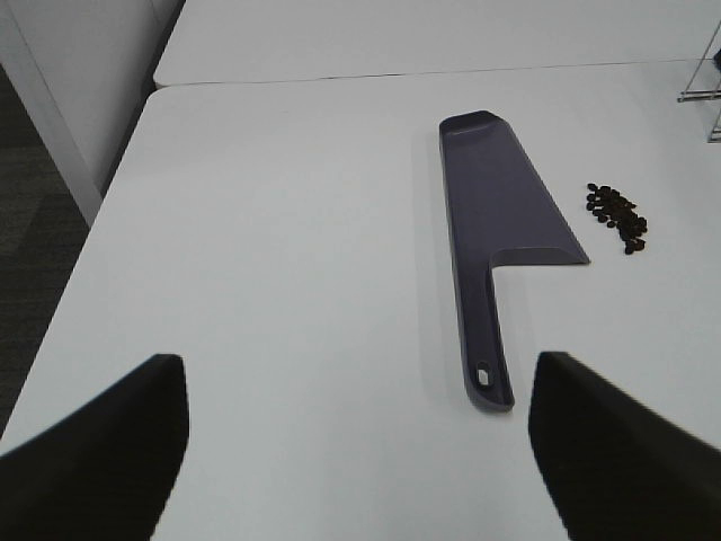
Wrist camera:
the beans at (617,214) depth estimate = 52.1 cm
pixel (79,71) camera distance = 56.7 cm
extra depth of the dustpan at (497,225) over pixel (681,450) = 43.1 cm
